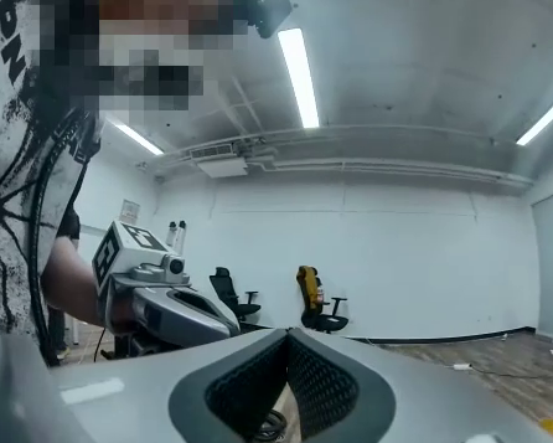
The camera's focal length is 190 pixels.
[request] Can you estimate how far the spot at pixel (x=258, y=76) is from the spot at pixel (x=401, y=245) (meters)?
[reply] 3.43
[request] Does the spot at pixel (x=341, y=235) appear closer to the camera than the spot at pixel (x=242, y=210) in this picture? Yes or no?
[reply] Yes.
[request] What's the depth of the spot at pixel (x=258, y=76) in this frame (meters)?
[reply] 2.42
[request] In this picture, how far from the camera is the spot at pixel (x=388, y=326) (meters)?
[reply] 2.36
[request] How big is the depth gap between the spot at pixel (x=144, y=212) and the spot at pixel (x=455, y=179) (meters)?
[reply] 1.76
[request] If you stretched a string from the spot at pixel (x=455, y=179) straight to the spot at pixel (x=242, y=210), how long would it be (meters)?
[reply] 4.32
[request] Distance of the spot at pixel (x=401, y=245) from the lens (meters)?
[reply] 2.71
